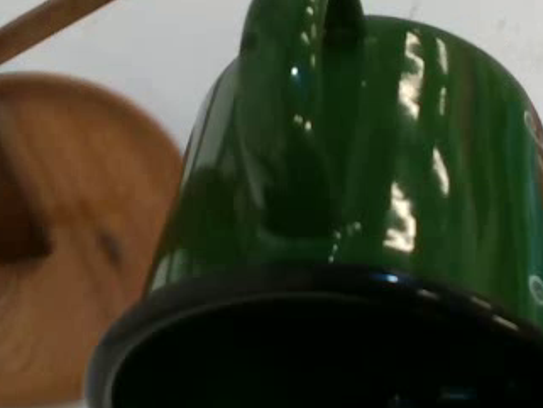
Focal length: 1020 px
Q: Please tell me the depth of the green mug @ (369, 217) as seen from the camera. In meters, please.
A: 0.142 m.
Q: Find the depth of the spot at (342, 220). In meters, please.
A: 0.140 m.
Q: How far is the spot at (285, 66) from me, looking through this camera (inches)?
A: 5.3 in.
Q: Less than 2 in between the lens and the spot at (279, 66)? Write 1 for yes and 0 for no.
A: 0
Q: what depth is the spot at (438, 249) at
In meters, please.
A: 0.142 m.
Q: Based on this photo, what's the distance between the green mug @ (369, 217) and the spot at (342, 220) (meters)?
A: 0.004 m.
